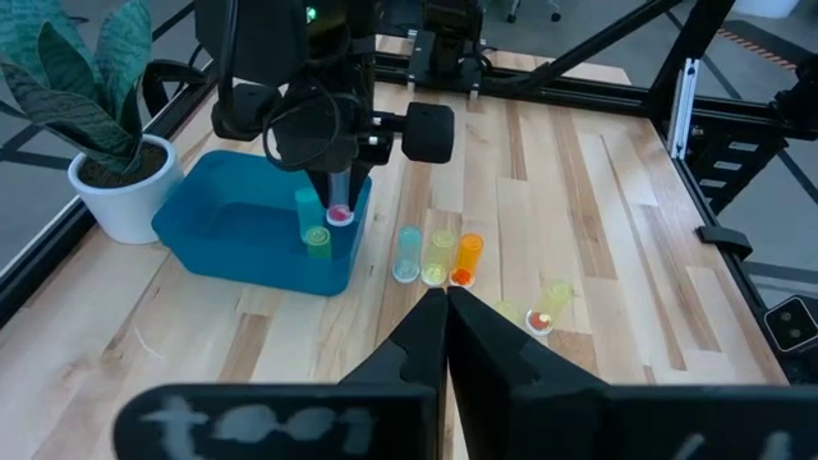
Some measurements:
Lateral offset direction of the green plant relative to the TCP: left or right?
Left
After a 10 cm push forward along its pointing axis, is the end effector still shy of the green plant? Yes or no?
Yes
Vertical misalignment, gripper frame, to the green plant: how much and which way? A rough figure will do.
4 cm up
